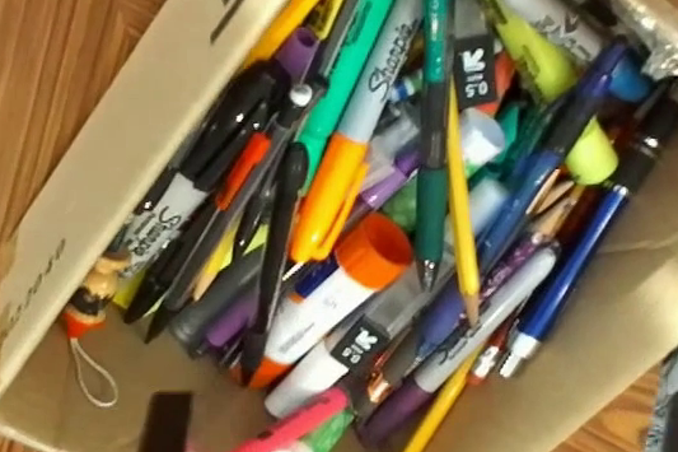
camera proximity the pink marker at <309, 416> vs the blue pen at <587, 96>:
the blue pen
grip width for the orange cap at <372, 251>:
0.028 m
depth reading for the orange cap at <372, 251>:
0.367 m
